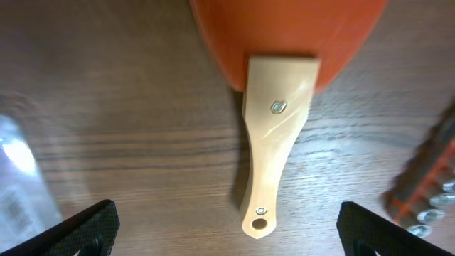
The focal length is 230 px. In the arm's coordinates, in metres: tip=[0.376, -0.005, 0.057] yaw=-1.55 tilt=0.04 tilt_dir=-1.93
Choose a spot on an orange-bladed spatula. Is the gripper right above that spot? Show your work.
Orange-bladed spatula: at (283, 43)
Where the gripper would land: (222, 140)
Gap right in the picture: about 0.030 m
Gap up in the picture: about 0.061 m
Picture right, in the arm's axes = (cos(yaw), sin(yaw)) = (cos(-1.55), sin(-1.55)) = (0.021, -1.000)
Picture up, in the arm's axes = (-sin(yaw), cos(yaw)) = (1.000, 0.021)
Move = gap right * picture right + gap up * picture up = 0.030 * (0.021, -1.000) + 0.061 * (1.000, 0.021) = (0.062, -0.029) m
Target = tip + move = (0.376, -0.005) + (0.062, -0.029) = (0.438, -0.034) m
Distance to move = sqrt(0.062^2 + (-0.029)^2) = 0.068 m
Lined up (within 0.02 m)? 0.068 >= 0.02, so no
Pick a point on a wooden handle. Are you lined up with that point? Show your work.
Wooden handle: at (281, 77)
Where the gripper would land: (222, 140)
Gap right in the picture: about 0.030 m
Gap up in the picture: about 0.045 m
Picture right, in the arm's axes = (cos(yaw), sin(yaw)) = (cos(-1.55), sin(-1.55)) = (0.021, -1.000)
Picture up, in the arm's axes = (-sin(yaw), cos(yaw)) = (1.000, 0.021)
Move = gap right * picture right + gap up * picture up = 0.030 * (0.021, -1.000) + 0.045 * (1.000, 0.021) = (0.046, -0.029) m
Target = tip + move = (0.376, -0.005) + (0.046, -0.029) = (0.422, -0.034) m
Distance to move = sqrt(0.046^2 + (-0.029)^2) = 0.054 m
Lined up (within 0.02 m)? 0.054 >= 0.02, so no
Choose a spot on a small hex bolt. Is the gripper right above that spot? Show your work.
Small hex bolt: at (279, 105)
Where the gripper would land: (222, 140)
Gap right in the picture: about 0.030 m
Gap up in the picture: about 0.030 m
Picture right, in the arm's axes = (cos(yaw), sin(yaw)) = (cos(-1.55), sin(-1.55)) = (0.021, -1.000)
Picture up, in the arm's axes = (-sin(yaw), cos(yaw)) = (1.000, 0.021)
Move = gap right * picture right + gap up * picture up = 0.030 * (0.021, -1.000) + 0.030 * (1.000, 0.021) = (0.031, -0.029) m
Target = tip + move = (0.376, -0.005) + (0.031, -0.029) = (0.407, -0.034) m
Distance to move = sqrt(0.031^2 + (-0.029)^2) = 0.042 m
Lined up (within 0.02 m)? 0.042 >= 0.02, so no
